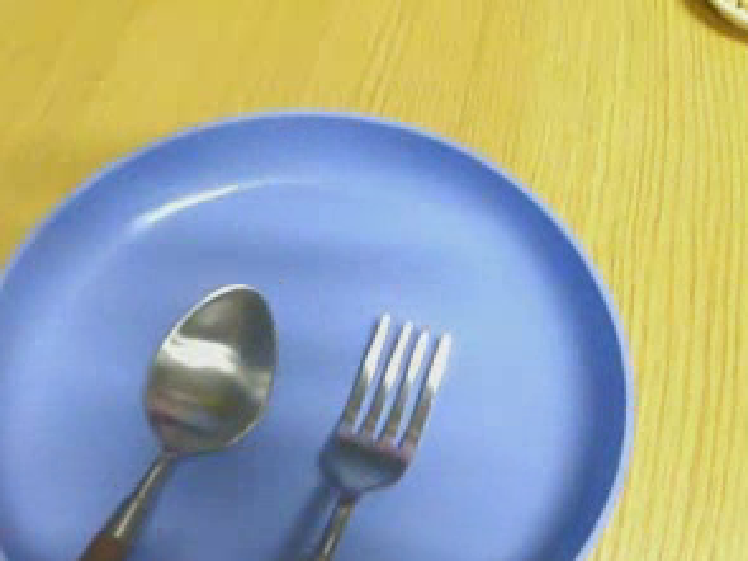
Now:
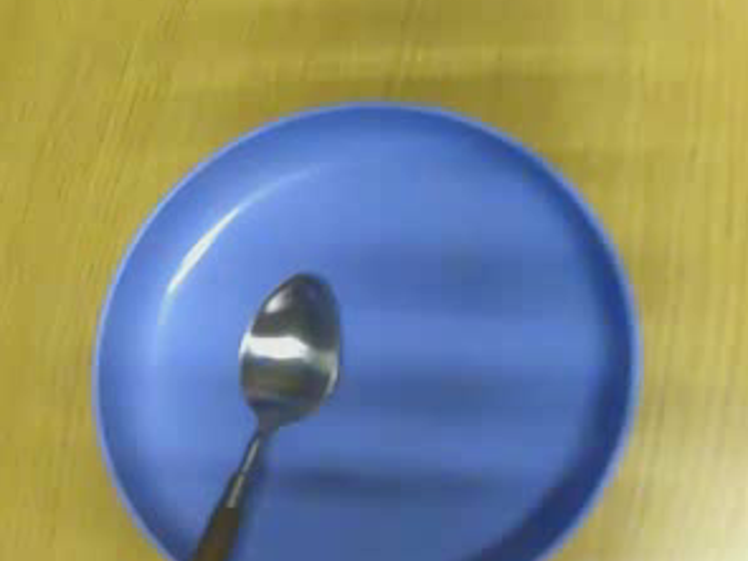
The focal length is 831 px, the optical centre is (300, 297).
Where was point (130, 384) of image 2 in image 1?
[7, 383]
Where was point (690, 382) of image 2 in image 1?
[655, 443]
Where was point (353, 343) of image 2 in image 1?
[289, 367]
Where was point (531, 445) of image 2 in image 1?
[507, 482]
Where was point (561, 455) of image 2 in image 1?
[545, 494]
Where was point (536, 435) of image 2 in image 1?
[512, 472]
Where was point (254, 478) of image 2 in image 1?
[149, 507]
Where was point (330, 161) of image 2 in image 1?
[290, 169]
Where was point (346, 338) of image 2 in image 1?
[281, 361]
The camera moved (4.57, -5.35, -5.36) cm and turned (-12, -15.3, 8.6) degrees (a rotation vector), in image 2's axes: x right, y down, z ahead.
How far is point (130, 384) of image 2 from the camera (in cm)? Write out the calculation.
Same point in image 1: (7, 383)
Lens distortion: too large to triangulate
Estimated depth ≈ 32.7 cm
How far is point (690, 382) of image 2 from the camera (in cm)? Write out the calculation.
Same point in image 1: (655, 443)
Lens distortion: too large to triangulate
Estimated depth ≈ 26.9 cm
